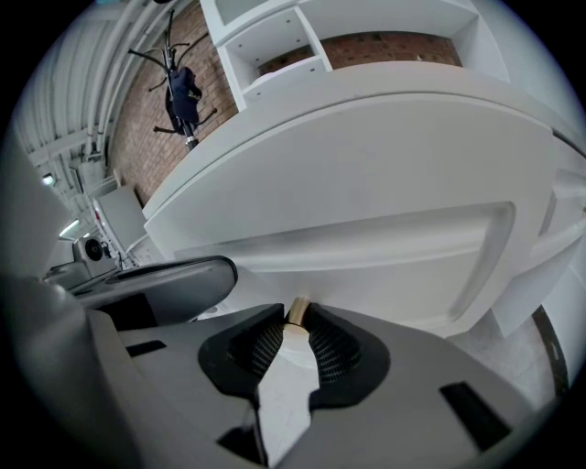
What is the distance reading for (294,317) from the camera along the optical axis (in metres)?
0.096

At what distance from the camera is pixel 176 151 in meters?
0.793

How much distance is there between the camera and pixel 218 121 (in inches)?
24.47

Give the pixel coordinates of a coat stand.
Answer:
(169, 59)
